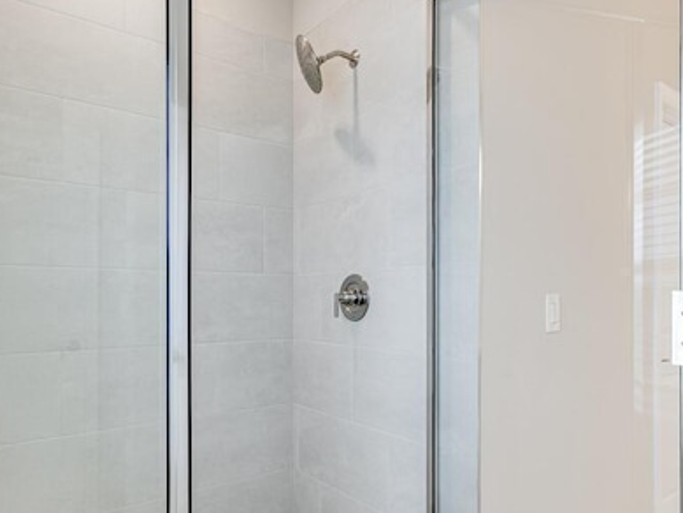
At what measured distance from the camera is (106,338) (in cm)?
106

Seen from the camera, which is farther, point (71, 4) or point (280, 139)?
point (280, 139)

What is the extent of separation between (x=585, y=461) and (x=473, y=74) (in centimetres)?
103

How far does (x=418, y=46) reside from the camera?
1449mm

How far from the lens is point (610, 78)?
1.18 metres

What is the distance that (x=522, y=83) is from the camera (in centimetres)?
130

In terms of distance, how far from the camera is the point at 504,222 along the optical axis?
1281 mm

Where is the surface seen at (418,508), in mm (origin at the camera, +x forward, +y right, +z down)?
(1349, 226, 742)

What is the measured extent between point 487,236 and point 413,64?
56 centimetres

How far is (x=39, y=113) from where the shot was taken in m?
1.05

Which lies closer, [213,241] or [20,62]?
[20,62]

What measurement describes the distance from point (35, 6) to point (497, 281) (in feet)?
4.12

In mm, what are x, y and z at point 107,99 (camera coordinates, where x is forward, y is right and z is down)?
(1113, -536, -355)

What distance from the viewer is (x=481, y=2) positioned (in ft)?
4.31

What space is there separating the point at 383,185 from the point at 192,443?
0.90 meters

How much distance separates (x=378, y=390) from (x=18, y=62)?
121cm

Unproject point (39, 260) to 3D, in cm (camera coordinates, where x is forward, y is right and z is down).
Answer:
(102, -66, 1)

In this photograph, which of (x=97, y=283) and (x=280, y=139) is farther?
(x=280, y=139)

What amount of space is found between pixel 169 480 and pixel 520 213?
110 cm

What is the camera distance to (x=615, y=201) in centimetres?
114

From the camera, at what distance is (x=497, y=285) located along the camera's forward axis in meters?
1.27
